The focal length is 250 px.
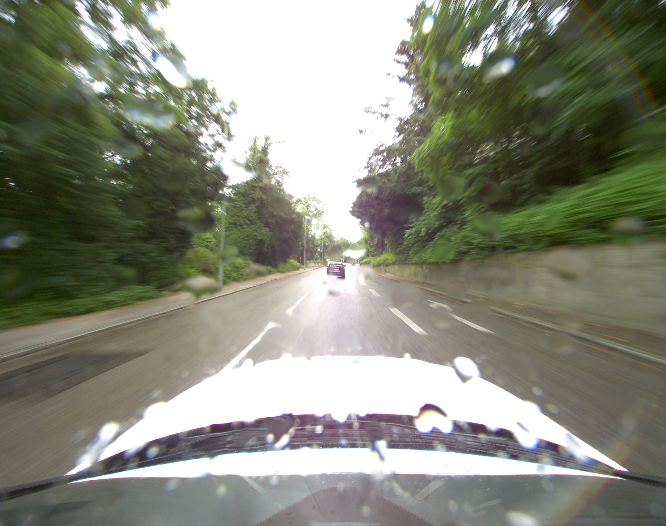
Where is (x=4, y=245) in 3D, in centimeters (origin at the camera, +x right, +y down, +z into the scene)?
(-787, -37, 589)

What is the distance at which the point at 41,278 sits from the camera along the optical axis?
6870mm

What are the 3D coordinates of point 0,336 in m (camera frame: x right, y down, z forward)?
(-7.67, 1.69, 5.67)

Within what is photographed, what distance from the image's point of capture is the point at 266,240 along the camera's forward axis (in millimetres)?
25590

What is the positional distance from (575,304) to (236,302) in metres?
11.2

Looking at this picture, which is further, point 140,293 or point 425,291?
point 425,291

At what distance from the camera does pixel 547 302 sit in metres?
7.37

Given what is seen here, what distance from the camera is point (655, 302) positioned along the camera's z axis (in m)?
4.83

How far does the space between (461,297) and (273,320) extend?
295 inches

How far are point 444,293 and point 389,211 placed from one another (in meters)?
11.2

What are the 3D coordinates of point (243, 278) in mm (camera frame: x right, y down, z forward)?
(-8126, 1419, 21513)

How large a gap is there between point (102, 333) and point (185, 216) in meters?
7.66

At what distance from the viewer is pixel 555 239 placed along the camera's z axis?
719 cm

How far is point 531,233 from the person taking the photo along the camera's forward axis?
25.6ft

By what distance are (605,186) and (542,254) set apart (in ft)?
7.59

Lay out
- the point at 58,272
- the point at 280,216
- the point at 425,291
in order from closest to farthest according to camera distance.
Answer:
the point at 58,272, the point at 425,291, the point at 280,216

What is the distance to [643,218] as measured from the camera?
504 centimetres

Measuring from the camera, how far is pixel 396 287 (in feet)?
49.7

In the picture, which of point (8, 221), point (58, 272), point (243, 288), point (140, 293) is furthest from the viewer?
point (243, 288)

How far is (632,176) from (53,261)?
14.4 metres

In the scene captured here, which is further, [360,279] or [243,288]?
[360,279]

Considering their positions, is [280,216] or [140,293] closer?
[140,293]

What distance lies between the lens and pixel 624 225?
5.68 metres
